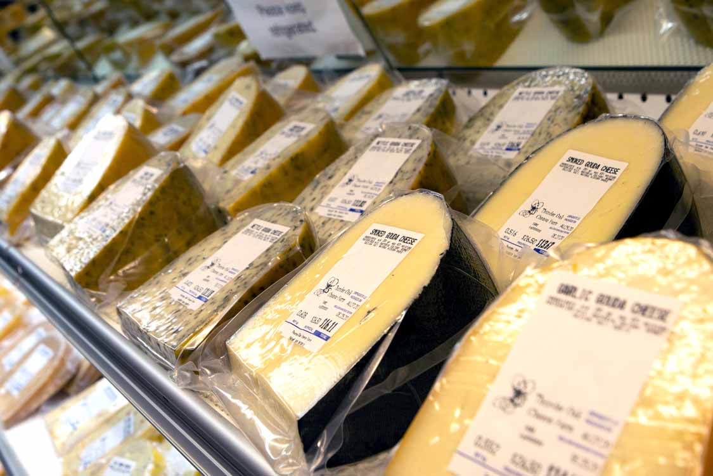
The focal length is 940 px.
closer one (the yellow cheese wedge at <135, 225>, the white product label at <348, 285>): white product label
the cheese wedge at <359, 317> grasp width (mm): 82
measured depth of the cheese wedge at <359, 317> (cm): 44.2
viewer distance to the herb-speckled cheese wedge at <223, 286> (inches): 21.3
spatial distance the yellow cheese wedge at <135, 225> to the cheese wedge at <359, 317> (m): 0.277
